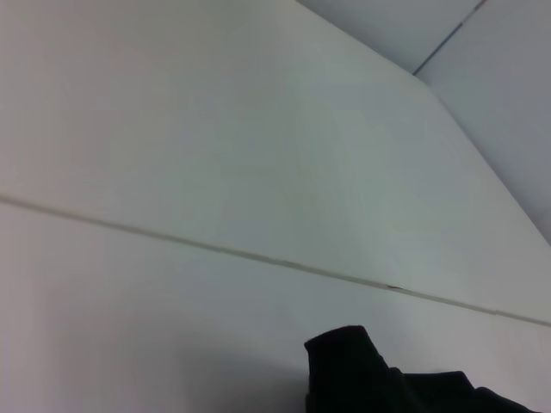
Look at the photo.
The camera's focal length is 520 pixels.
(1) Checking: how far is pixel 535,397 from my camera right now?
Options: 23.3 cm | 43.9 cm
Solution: 43.9 cm
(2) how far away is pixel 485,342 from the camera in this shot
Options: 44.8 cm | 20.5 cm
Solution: 44.8 cm
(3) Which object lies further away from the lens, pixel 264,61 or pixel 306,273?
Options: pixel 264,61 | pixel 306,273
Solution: pixel 264,61
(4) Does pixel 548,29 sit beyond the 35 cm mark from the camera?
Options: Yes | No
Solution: Yes
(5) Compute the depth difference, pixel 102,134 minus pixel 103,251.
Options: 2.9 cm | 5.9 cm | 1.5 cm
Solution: 5.9 cm
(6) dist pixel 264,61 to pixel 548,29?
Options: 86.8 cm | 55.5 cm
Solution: 55.5 cm
